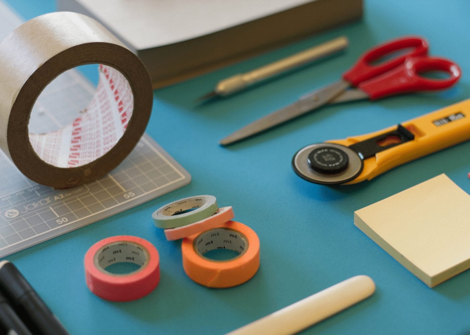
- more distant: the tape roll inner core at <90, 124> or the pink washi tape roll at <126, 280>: the tape roll inner core
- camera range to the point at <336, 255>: 56.0 cm
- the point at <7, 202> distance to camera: 59.5 cm
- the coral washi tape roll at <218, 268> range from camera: 53.0 cm
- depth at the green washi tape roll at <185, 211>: 59.1 cm
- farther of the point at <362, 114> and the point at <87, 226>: the point at <362, 114>
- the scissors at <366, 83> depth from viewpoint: 70.1 cm
